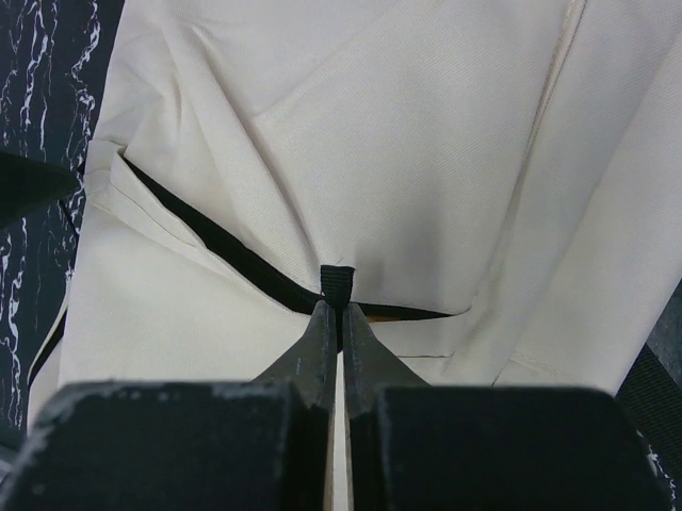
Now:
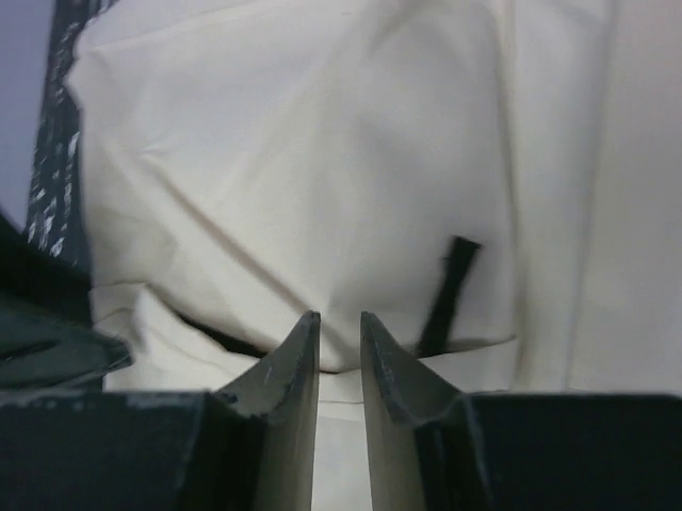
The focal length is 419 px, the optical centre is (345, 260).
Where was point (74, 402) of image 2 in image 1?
on the gripper
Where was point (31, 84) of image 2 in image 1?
out of view
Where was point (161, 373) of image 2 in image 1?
[154, 302]
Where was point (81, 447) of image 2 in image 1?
on the gripper
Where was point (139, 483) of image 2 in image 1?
on the gripper
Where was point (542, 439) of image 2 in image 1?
on the gripper
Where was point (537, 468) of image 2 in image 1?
on the gripper
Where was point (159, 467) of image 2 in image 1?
on the gripper
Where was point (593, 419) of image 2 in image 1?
on the gripper
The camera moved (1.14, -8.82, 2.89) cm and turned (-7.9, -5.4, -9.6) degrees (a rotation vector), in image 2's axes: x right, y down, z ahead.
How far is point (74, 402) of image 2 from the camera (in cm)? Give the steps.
In image 1: it moves with the camera, so can't triangulate
Estimated depth ≈ 3.7 cm
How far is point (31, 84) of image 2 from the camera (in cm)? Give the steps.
In image 1: out of view, so can't triangulate
Estimated depth ≈ 51.1 cm
